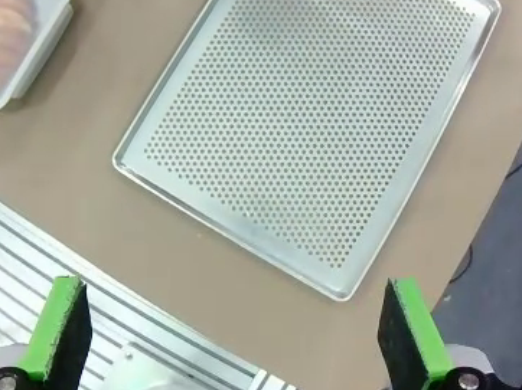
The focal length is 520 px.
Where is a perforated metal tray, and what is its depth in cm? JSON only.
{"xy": [289, 127], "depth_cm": 57.8}
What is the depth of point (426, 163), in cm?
55.5
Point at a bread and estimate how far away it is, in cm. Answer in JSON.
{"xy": [3, 26], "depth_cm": 56.7}
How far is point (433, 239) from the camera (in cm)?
55.9
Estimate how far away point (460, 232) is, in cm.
55.8
